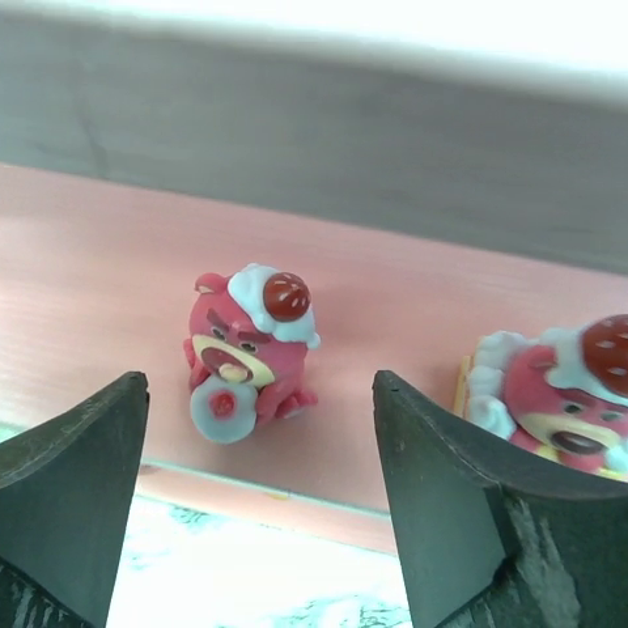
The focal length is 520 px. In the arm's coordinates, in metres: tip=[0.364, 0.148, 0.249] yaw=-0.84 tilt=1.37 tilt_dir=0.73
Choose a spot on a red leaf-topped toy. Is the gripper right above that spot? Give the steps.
Red leaf-topped toy: pixel (568, 393)
Going straight down, the gripper lands at: (258, 384)
Offset right in the image ≈ 0.083 m
Offset up in the image ≈ -0.008 m
Image right, in the arm's axes = (cos(yaw), sin(yaw)) = (cos(-0.84), sin(-0.84)) = (0.667, -0.745)
Image up, in the arm's axes = (-sin(yaw), cos(yaw)) = (0.745, 0.667)
Move = offset right × image right + offset up × image up = 0.083 × (0.667, -0.745) + (-0.008) × (0.745, 0.667) = (0.049, -0.067) m
Goal = tip + move = (0.364, 0.148) + (0.049, -0.067) = (0.413, 0.081) m
Distance to move = √(0.049² + (-0.067)²) = 0.083 m
Lined up (within 0.02 m)? 0.083 ≥ 0.02, so no
